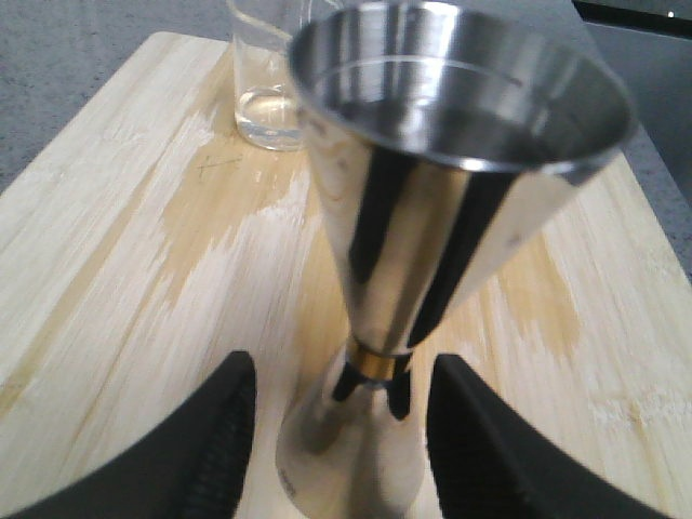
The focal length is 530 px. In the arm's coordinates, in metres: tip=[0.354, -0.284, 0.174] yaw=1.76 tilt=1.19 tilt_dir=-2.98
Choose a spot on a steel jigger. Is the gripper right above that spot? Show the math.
Steel jigger: pixel (452, 127)
Where the gripper would land: (345, 389)
Offset right in the picture ~ 0.014 m
Offset up in the picture ~ 0.022 m
Picture right, in the arm's axes = (cos(yaw), sin(yaw)) = (cos(1.76), sin(1.76)) = (-0.188, 0.982)
Picture up, in the arm's axes = (-sin(yaw), cos(yaw)) = (-0.982, -0.188)
Move = offset right * picture right + offset up * picture up = 0.014 * (-0.188, 0.982) + 0.022 * (-0.982, -0.188) = (-0.024, 0.010) m
Target = tip + move = (0.354, -0.284) + (-0.024, 0.010) = (0.330, -0.274) m
Length of the move = sqrt((-0.024)**2 + 0.010**2) = 0.026 m
Lined up (within 0.02 m)? 0.026 >= 0.02, so no
